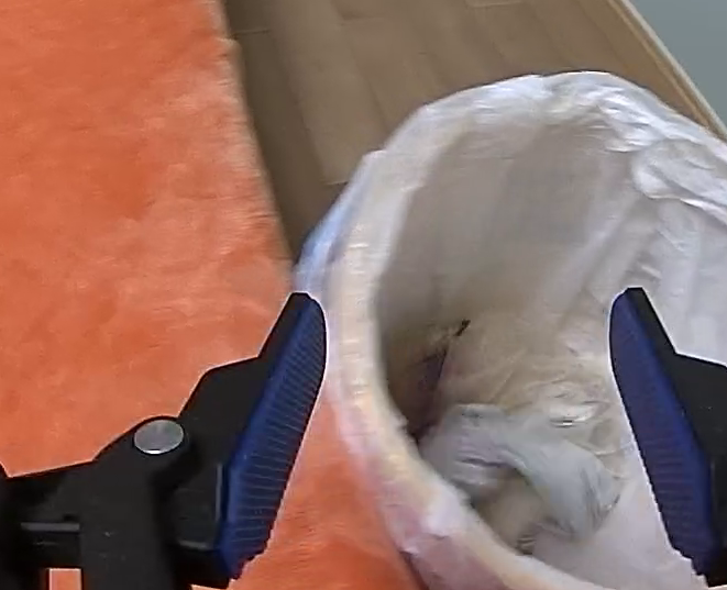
quick q: the surface at (47,268) farther from cam than the surface at (661,447)? Write 1 for yes and 0 for no. 1
distance from camera to the surface at (188,522) (millimeters)? Reply in plain English. Its depth is about 76 mm.
Find out if the surface at (676,40) is farther than 1800 mm from the camera
Write 1 for yes and 0 for no. 0
Could you tell me how far apart the surface at (518,527) and the surface at (661,447) really are (millimeters)? Reply in plain English. Straight line: 336 mm.
